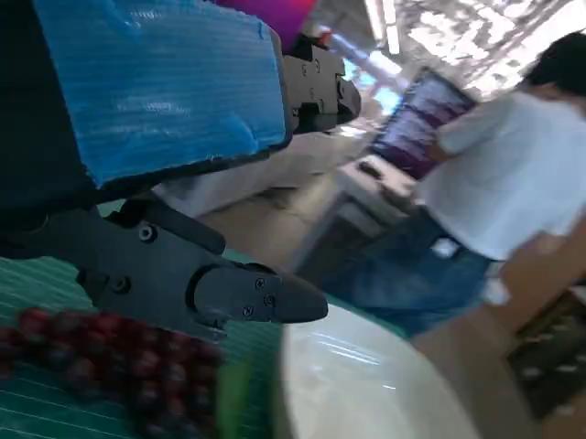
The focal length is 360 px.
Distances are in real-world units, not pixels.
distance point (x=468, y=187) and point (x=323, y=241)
Approx. 65.2 centimeters
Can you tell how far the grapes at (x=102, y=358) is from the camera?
Approx. 23.6 centimeters
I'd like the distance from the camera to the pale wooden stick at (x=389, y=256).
I don't see a pale wooden stick.
